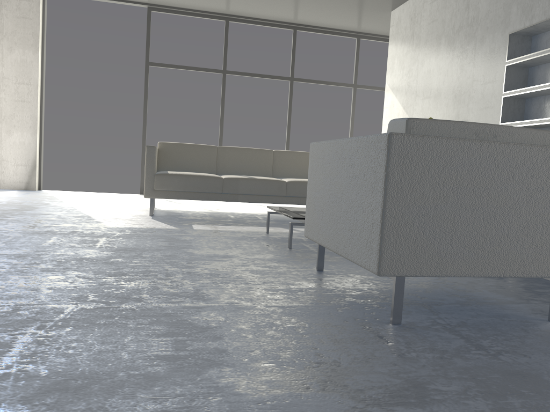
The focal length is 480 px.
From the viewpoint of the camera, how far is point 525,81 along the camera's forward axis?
3.91 metres

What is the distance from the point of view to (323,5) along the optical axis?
5.84 metres

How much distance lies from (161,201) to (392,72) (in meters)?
3.19

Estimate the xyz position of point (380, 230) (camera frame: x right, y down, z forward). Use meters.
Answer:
(0.32, 0.07, 1.44)

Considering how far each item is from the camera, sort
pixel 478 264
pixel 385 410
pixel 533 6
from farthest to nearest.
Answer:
pixel 533 6
pixel 478 264
pixel 385 410

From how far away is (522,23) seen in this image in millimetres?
3704

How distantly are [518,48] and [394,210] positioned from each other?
3199 millimetres

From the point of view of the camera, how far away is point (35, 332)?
4.07 ft

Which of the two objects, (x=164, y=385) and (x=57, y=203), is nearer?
(x=164, y=385)

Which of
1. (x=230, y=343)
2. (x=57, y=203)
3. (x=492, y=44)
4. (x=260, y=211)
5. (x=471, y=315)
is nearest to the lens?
(x=230, y=343)

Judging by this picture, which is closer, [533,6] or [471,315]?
[471,315]

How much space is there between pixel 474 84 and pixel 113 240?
337 cm

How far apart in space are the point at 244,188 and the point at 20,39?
12.3ft

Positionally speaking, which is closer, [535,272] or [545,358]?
[545,358]

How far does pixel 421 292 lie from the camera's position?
1.94 meters

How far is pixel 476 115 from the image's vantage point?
4.21 metres

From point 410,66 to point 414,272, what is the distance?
4458 mm

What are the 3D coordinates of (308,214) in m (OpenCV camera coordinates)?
(0.15, 0.04, 2.16)

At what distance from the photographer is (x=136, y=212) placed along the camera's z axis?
421cm

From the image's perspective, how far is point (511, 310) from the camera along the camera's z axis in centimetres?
174

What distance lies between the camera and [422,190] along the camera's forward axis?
1.45 m

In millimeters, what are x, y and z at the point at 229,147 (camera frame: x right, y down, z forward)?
(-454, -581, 4705)

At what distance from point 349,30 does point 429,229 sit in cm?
598
